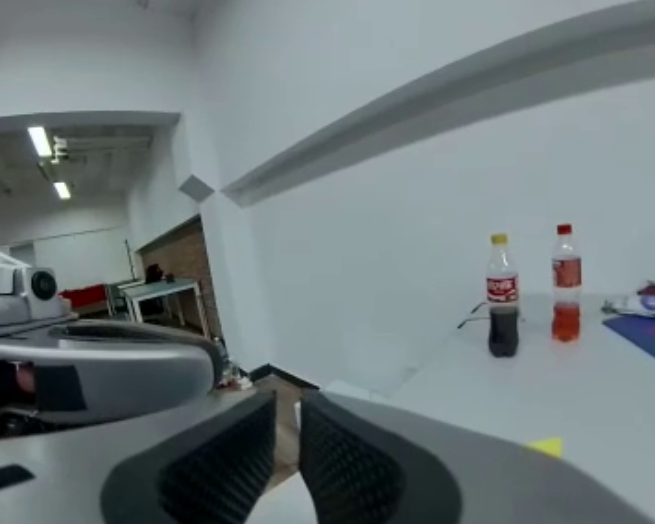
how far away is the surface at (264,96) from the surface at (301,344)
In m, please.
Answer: 1.50 m.
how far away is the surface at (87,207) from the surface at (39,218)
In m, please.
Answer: 1.09 m.
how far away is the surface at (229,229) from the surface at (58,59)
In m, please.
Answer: 1.77 m.
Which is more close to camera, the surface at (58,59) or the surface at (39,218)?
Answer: The surface at (58,59).
